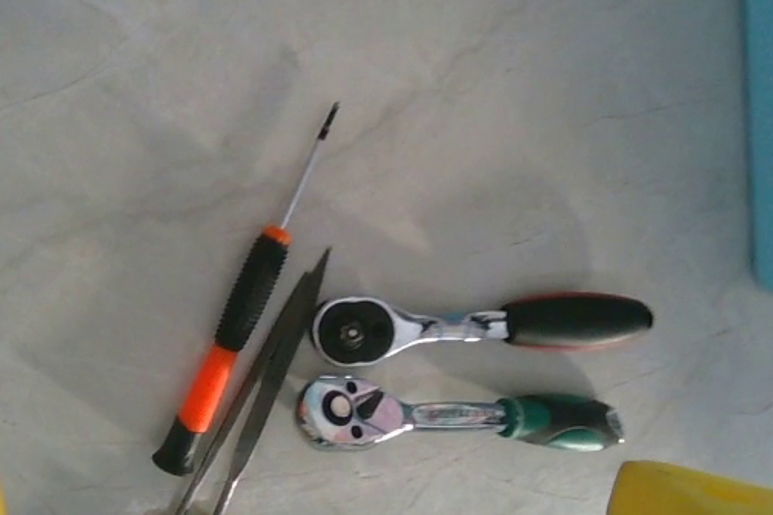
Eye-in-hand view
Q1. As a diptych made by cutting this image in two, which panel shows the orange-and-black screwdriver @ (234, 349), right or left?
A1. Left.

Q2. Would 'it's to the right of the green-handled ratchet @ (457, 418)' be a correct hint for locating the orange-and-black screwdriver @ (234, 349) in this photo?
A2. No.

